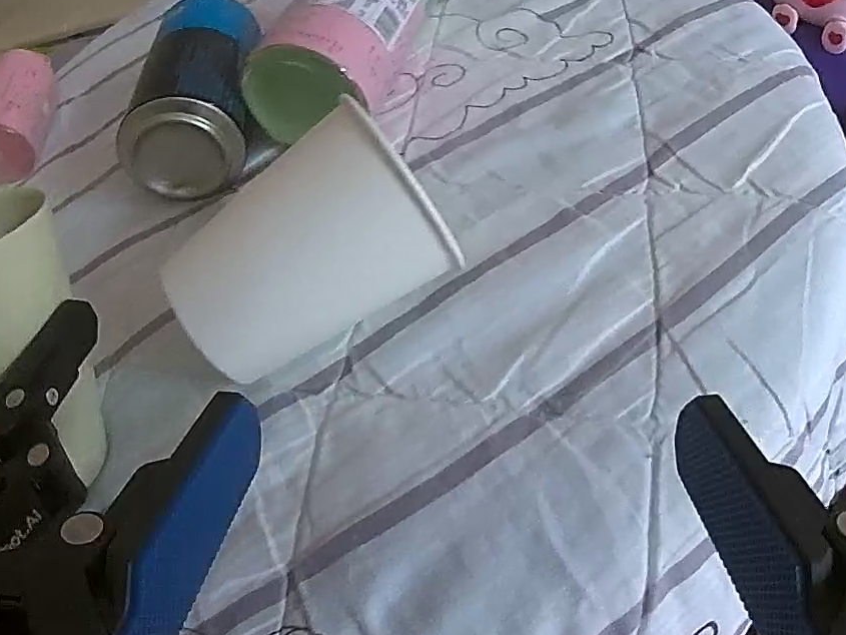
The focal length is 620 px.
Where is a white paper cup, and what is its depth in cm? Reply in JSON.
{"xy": [333, 234], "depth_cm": 18.8}
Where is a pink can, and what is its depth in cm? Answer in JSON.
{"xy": [344, 40], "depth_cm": 26.2}
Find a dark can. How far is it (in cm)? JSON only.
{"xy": [183, 130], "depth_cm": 26.0}
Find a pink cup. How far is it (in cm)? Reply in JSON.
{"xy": [16, 94], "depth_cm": 32.1}
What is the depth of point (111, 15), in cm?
113.8
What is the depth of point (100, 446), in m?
0.196
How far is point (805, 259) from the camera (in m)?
0.215
